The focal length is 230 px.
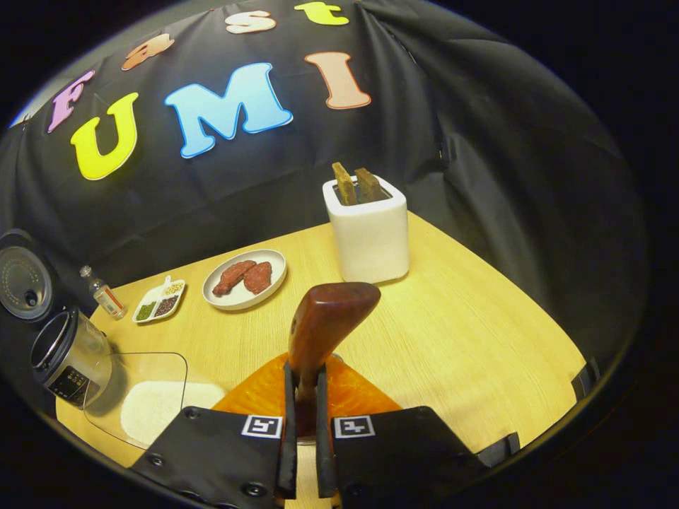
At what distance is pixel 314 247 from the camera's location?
55.1 centimetres

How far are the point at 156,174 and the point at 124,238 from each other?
279 millimetres

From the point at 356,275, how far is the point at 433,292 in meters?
0.14

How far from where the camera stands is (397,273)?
1.261 feet

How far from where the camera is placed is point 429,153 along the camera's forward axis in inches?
28.45

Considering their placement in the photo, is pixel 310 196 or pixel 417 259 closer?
pixel 417 259

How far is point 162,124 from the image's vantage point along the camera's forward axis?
419 mm

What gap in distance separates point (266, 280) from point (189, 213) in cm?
40.8

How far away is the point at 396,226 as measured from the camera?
0.33 m

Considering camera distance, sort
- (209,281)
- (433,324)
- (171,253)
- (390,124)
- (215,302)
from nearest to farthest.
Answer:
(433,324), (215,302), (209,281), (171,253), (390,124)

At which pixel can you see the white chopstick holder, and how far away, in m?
(368, 229), 0.327 m

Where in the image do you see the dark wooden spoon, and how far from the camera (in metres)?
(325, 326), 0.086 metres

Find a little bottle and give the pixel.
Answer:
(102, 291)

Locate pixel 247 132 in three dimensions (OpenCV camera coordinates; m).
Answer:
(-0.255, -0.414, 0.539)

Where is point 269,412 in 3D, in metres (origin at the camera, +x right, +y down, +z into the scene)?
(-0.026, 0.074, 0.069)

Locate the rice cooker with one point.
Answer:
(64, 350)

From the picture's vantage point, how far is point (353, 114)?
62.2 centimetres

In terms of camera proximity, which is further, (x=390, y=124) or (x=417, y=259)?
(x=390, y=124)

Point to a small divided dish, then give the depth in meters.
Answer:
[158, 300], 0.441 meters

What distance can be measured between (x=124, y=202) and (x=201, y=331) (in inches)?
22.74

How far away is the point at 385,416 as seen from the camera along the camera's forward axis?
0.213ft

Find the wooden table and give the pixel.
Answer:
[474, 339]

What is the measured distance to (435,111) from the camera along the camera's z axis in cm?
62.7
